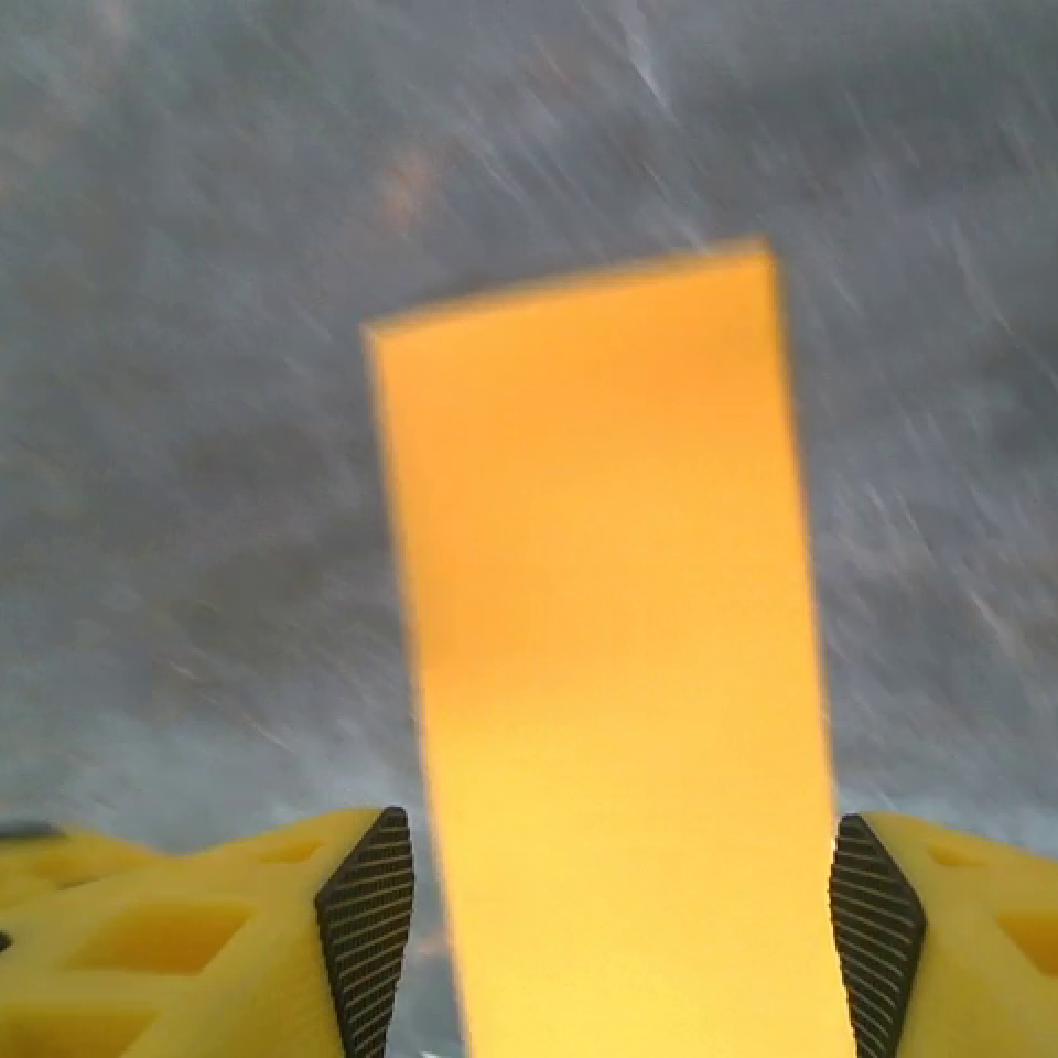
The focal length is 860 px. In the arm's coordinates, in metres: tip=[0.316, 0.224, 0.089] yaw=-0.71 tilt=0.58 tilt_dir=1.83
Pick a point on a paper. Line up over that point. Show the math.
Paper: at (600, 664)
Going straight down, the gripper lands at: (817, 659)
Gap right in the picture ~ -0.045 m
Gap up in the picture ~ -0.007 m
Picture right, in the arm's axes = (cos(yaw), sin(yaw)) = (cos(-0.71), sin(-0.71)) = (0.758, -0.652)
Picture up, in the arm's axes = (-sin(yaw), cos(yaw)) = (0.652, 0.758)
Move = gap right * picture right + gap up * picture up = -0.045 * (0.758, -0.652) + (-0.007) * (0.652, 0.758) = (-0.039, 0.024) m
Goal = tip + move = (0.316, 0.224) + (-0.039, 0.024) = (0.277, 0.248) m
Length of the move = sqrt((-0.039)**2 + 0.024**2) = 0.046 m
Lined up already (within 0.02 m)? 0.046 >= 0.02, so no
